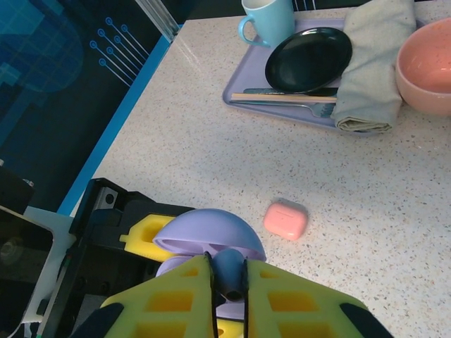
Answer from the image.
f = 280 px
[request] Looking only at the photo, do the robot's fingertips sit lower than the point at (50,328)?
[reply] No.
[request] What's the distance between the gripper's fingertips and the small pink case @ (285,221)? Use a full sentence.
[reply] The separation between the fingertips and the small pink case measures 303 millimetres.
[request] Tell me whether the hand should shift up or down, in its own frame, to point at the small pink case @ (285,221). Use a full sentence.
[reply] To aim directly at the small pink case @ (285,221), the end effector must shift, in its own frame, down.
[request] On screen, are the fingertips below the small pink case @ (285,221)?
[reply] Yes.
